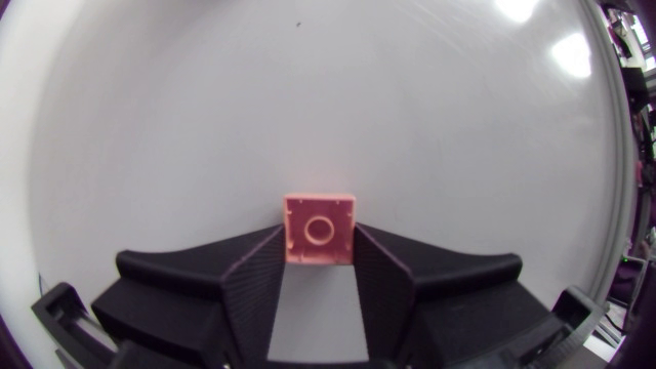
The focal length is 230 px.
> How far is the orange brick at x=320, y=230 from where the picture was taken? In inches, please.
Maybe 4.1 inches.
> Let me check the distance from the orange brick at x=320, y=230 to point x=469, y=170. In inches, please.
Somewhere around 3.8 inches.
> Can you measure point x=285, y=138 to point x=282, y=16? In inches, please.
About 3.3 inches, straight-line.
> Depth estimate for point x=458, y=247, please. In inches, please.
About 4.6 inches.
